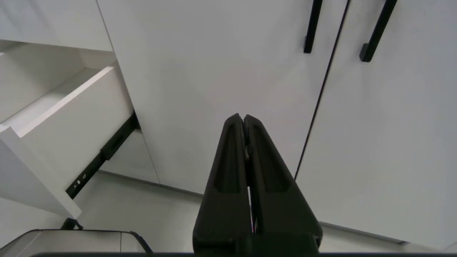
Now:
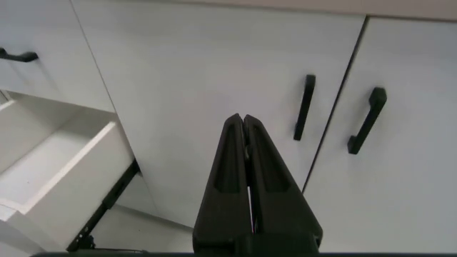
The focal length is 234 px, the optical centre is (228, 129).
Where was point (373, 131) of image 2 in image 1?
[387, 32]
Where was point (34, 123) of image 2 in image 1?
[26, 81]
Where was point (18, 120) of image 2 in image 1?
[8, 75]
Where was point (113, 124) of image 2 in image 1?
[110, 68]
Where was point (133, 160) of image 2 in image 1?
[132, 112]
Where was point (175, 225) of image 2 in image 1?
[174, 195]
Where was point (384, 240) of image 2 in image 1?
[393, 176]
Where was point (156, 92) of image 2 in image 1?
[158, 16]
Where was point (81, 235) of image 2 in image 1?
[78, 182]
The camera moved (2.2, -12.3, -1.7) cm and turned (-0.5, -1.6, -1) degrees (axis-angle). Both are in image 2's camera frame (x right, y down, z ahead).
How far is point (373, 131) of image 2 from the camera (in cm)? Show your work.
Match in image 1: (387, 32)
Lens distortion: small
Corrected for the turn = (387, 32) rotated by (0.5, 1.6, 1) degrees = (399, 31)
Shift in y = 31 − 131 = -100 px
Pixels from centre = 31 − 129 = -98 px
Depth = (focal length × move down − pixels from centre × move ahead) ÷ shift = (234 × (-12.3) − (-98) × (-1.7)) ÷ (-100) = (-2878.2 − 166.6) ÷ (-100) = -3044.8 ÷ (-100) = 30.4 cm
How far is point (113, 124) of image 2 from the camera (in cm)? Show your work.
Match in image 1: (110, 68)
Lens distortion: small
Corrected for the turn = (110, 68) rotated by (0.5, 1.6, 1) degrees = (119, 65)
Shift in y = 65 − 124 = -59 px
Pixels from centre = 65 − 129 = -64 px
Depth = (focal length × move down − pixels from centre × move ahead) ÷ shift = (234 × (-12.3) − (-64) × (-1.7)) ÷ (-59) = (-2878.2 − 108.8) ÷ (-59) = -2987 ÷ (-59) = 50.6 cm
